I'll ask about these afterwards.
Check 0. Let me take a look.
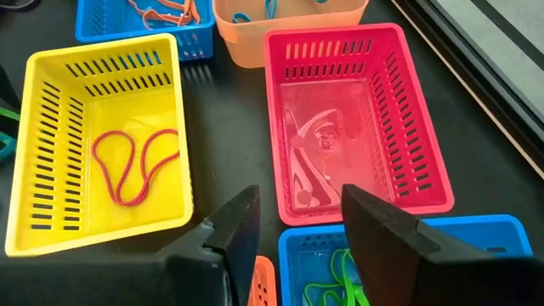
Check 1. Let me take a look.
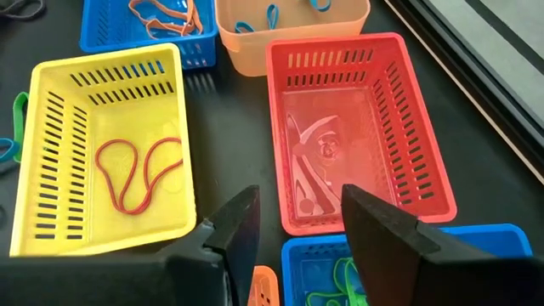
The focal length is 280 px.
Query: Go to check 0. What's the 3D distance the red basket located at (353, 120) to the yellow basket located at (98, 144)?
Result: 23.2 cm
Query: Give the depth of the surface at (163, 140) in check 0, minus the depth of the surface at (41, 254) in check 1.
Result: 6.1 cm
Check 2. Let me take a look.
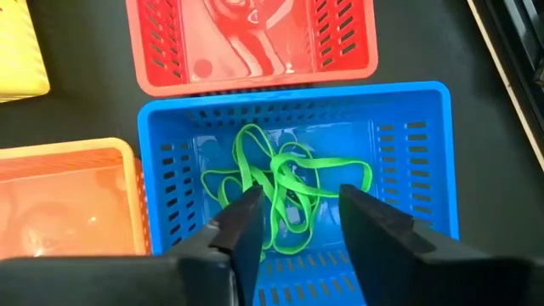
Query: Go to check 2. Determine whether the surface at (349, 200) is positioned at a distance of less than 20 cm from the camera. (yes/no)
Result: Yes
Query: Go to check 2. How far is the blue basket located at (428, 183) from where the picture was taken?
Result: 15.6 cm
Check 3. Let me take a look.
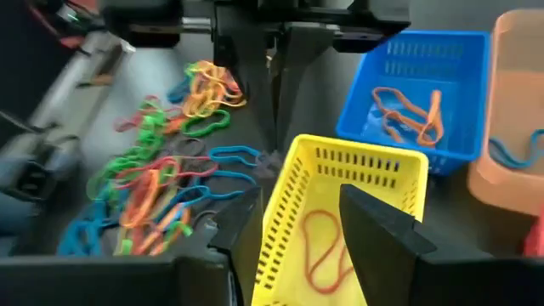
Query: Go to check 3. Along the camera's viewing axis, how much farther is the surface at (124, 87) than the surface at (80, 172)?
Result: 9.5 cm
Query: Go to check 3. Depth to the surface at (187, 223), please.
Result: 30.5 cm
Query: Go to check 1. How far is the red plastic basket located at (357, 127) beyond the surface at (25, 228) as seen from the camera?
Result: 8.2 cm
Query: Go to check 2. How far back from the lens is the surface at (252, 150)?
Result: 18.4 cm
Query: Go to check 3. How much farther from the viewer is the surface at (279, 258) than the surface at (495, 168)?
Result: 5.3 cm
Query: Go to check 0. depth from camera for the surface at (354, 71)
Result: 26.3 cm
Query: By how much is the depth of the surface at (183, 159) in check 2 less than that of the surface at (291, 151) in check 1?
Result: 8.8 cm
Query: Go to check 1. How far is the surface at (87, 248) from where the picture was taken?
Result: 16.8 cm
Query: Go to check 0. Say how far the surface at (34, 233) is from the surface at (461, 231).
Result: 28.1 cm
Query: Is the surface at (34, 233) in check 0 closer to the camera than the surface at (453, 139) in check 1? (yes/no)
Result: Yes
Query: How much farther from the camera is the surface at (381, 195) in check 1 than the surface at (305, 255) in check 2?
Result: 4.8 cm
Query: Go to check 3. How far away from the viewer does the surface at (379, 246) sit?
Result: 7.4 cm
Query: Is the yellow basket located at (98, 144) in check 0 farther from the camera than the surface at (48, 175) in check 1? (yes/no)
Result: Yes
